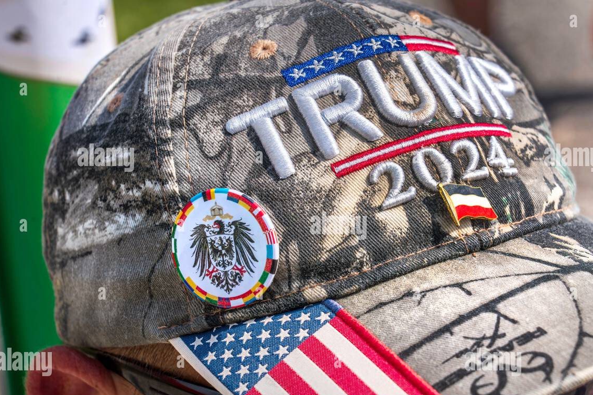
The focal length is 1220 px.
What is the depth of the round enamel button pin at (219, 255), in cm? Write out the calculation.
Endpoints: (225, 187), (225, 308)
Real size ≈ 3.5 cm
Size in pixels = 308 - 187 = 121 px
Distance from the camera = focal length × real size / size in pixels = 1220 × 3.5 / 121 = 35.3 cm
